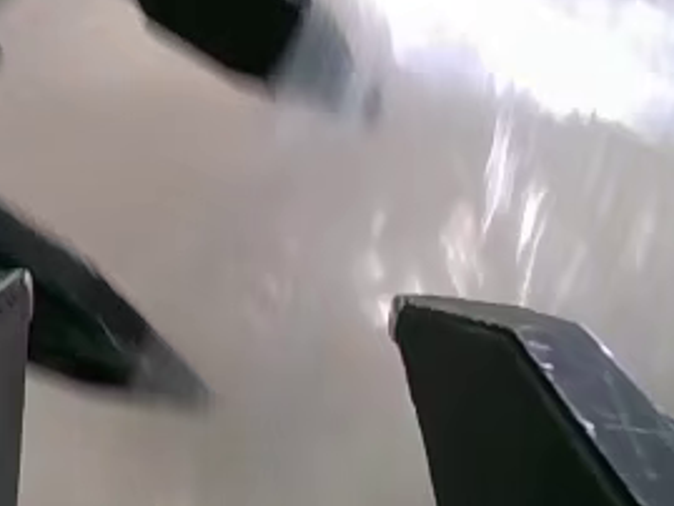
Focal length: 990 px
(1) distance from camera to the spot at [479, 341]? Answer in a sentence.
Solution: Along the camera's viewing axis, the spot at [479, 341] is 8.9 cm out.
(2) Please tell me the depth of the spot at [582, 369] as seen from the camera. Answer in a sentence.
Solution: The spot at [582, 369] has a depth from the camera of 8.0 cm.
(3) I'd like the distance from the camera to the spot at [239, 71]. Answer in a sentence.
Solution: In this image, the depth of the spot at [239, 71] is roughly 19.8 cm.
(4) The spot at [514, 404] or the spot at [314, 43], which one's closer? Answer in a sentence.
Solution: Looking at the spot at [314, 43] and the spot at [514, 404], the camera sits closer to the spot at [514, 404].
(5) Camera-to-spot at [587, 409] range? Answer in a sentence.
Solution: From where the picture was taken, the spot at [587, 409] is about 7.5 cm away.
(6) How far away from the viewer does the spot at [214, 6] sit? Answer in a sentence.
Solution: In camera coordinates, the spot at [214, 6] has a depth of 19.2 cm.
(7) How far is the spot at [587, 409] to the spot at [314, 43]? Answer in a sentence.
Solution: The spot at [314, 43] lies at a distance from the spot at [587, 409] of about 13.8 cm.
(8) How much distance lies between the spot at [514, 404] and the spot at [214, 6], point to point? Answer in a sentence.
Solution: The spot at [514, 404] and the spot at [214, 6] are 13.2 cm apart.
